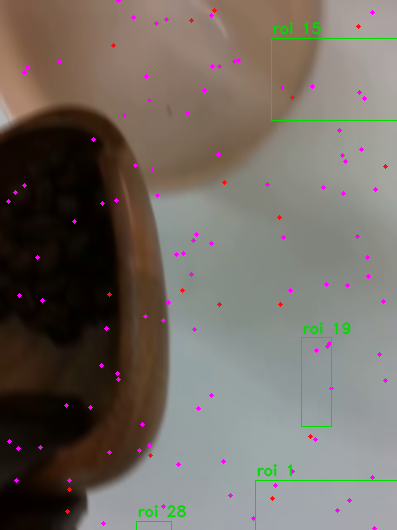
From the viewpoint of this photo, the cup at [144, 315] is 4 in away.
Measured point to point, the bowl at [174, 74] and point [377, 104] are 5 in apart.
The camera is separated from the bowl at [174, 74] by 13 in.
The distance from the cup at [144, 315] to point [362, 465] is 13 in.
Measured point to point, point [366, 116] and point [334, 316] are 5 in apart.
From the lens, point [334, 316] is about 14 in away.
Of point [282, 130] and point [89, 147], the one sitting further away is point [282, 130].
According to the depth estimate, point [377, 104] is 13 in from the camera.
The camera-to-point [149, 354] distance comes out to 4 in.
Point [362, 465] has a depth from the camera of 15 in.
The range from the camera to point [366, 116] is 13 in.
